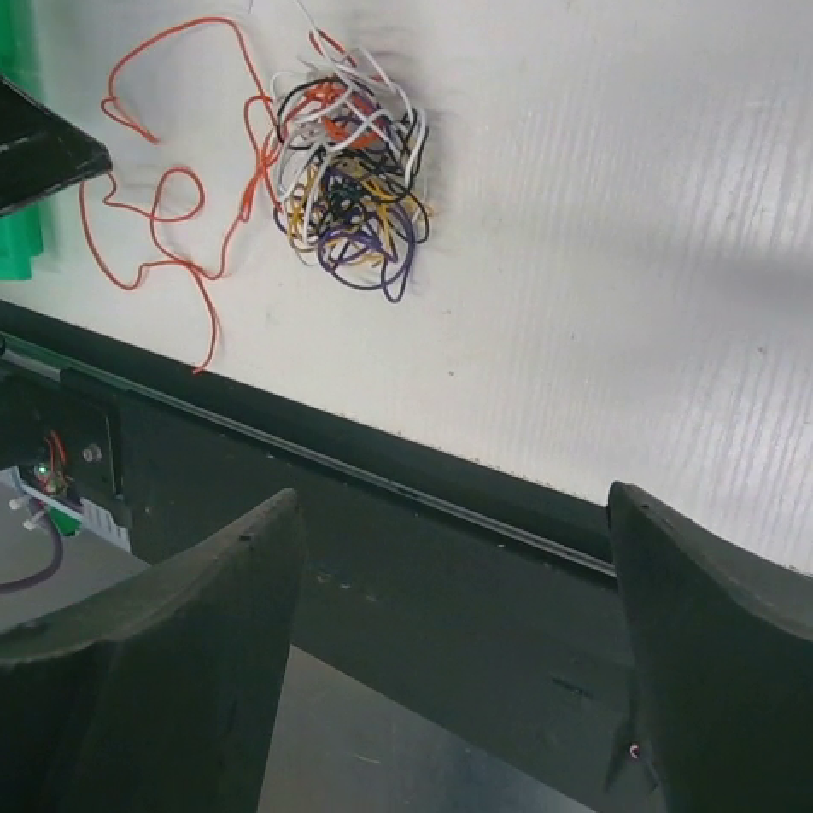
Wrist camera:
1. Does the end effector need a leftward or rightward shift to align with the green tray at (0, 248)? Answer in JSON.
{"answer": "left"}
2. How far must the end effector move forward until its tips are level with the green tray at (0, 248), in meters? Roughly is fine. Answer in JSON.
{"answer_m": 0.26}
